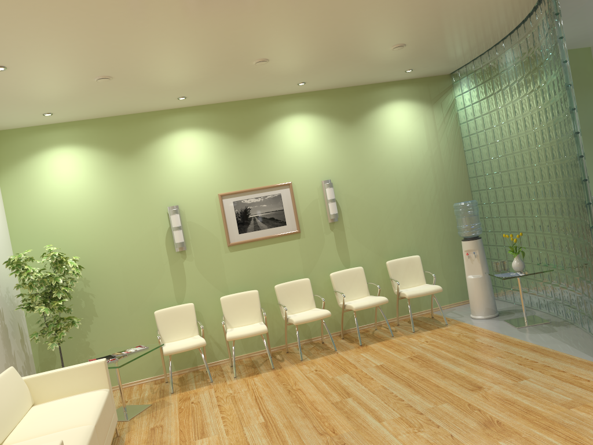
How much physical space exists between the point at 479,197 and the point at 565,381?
11.8 feet

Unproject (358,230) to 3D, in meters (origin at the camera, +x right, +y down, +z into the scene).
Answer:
(0.87, 0.12, 7.14)

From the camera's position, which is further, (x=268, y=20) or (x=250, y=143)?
(x=250, y=143)

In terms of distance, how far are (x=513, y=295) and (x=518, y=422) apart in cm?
359

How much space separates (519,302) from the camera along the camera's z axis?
22.6ft

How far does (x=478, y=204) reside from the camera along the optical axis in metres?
7.43

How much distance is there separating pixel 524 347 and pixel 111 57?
15.8ft

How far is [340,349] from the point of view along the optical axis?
6361 millimetres

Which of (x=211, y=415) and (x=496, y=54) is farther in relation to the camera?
(x=496, y=54)

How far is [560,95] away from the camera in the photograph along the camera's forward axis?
4.77m

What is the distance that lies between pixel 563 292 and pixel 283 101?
416 cm

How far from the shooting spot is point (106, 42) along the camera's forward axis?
4.05m

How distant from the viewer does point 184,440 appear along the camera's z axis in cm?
445

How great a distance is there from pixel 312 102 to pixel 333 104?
31cm

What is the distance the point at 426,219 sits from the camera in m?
7.39

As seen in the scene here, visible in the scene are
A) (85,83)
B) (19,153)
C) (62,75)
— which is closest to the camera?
(62,75)

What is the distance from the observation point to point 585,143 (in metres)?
8.05

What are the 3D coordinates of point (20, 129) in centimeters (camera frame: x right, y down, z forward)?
(-331, -111, 616)

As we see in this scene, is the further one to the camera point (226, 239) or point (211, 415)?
point (226, 239)

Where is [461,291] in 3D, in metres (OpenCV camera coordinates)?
(2.41, 1.00, 7.50)

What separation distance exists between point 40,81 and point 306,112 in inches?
134

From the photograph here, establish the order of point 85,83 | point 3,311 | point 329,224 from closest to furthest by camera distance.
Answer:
point 85,83
point 3,311
point 329,224

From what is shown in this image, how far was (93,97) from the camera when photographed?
17.9 feet
